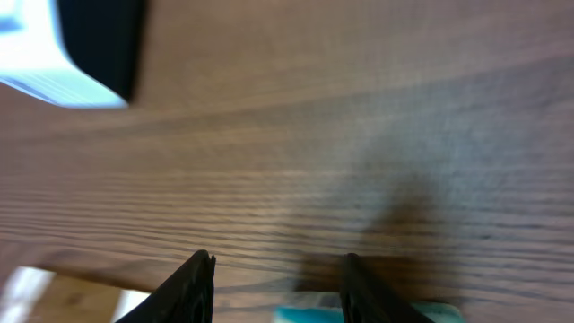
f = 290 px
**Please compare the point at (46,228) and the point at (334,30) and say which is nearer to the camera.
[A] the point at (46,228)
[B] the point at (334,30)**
B

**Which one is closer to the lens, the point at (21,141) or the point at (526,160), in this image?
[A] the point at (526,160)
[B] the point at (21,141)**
A

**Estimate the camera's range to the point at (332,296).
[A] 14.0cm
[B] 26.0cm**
A

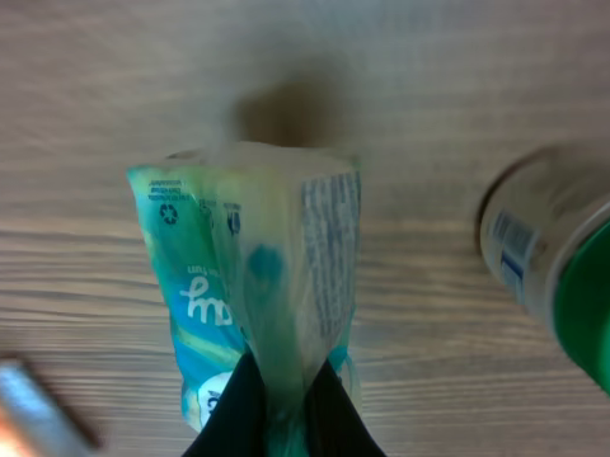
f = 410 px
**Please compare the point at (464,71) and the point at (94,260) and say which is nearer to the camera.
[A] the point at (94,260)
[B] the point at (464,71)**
B

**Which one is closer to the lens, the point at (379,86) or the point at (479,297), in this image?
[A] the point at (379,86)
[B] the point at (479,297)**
A

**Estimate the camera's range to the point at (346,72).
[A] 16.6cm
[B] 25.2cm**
A

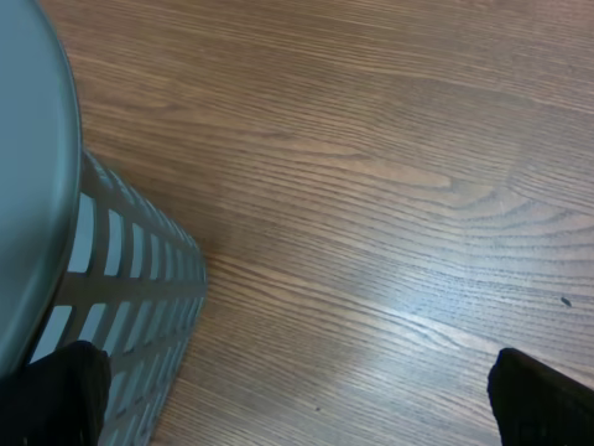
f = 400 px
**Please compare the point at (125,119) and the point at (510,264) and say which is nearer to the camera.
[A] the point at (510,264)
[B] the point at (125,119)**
A

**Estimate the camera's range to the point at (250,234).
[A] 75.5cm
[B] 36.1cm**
B

